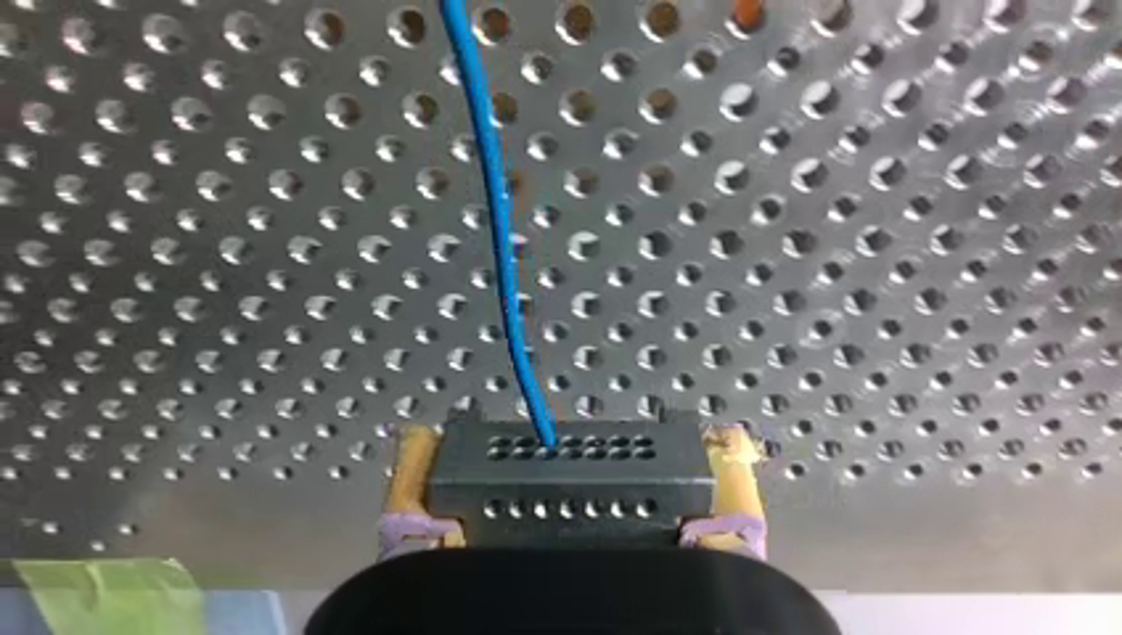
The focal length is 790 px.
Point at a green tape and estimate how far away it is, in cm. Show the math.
Pixel: (99, 596)
Edge pixels: (35, 596), (202, 596)
Apparent span = 202 - 35 = 167 px
Physical span ≈ 6.9 cm
Depth = focal length * physical span / apparent span = 790 * 6.9 / 167 = 32.6 cm
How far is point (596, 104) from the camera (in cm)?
20.2
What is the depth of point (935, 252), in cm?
22.3
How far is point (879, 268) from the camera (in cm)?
22.8
